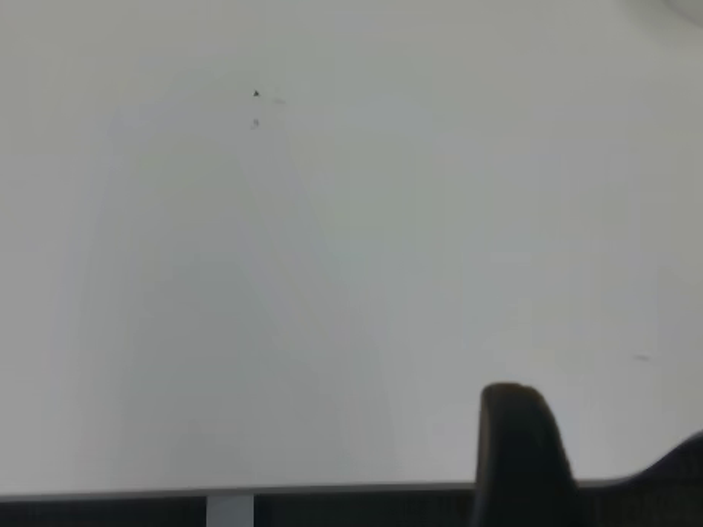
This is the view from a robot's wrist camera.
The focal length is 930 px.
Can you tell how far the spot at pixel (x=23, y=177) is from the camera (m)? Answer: about 0.548 meters
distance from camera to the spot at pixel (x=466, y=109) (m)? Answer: about 0.566 meters
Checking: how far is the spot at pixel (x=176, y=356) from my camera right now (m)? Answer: about 0.501 meters
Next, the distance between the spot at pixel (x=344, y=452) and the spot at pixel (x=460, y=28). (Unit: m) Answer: about 0.281 meters
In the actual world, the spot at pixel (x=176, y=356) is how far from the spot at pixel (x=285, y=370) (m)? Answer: about 0.059 meters
